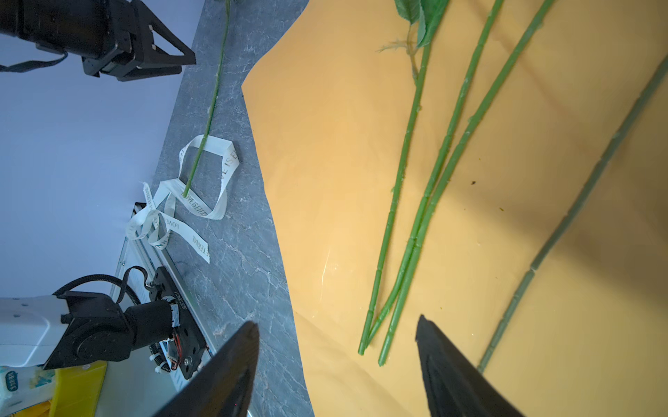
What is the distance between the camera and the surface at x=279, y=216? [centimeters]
29.5 cm.
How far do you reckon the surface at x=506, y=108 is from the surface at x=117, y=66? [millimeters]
405 mm.
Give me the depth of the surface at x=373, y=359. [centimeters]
21.2 cm.
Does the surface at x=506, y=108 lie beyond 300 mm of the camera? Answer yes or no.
No.
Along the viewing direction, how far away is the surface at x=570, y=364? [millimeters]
144 mm.
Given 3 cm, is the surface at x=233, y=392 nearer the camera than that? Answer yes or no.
No.
